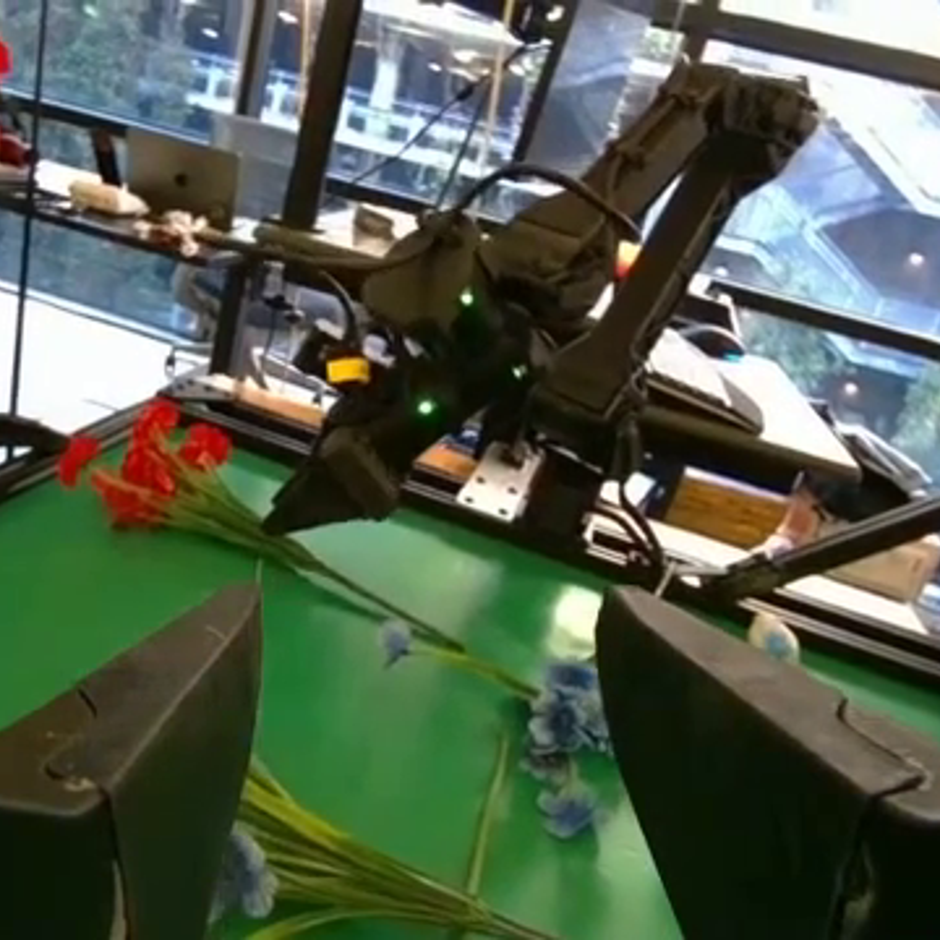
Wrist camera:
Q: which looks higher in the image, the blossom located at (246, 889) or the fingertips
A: the fingertips
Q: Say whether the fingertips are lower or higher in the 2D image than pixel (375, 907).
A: higher
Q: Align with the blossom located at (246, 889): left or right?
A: left
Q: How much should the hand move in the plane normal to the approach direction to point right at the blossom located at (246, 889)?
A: 48 mm to the left, then 179 mm down
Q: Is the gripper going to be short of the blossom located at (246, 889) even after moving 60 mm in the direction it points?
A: yes
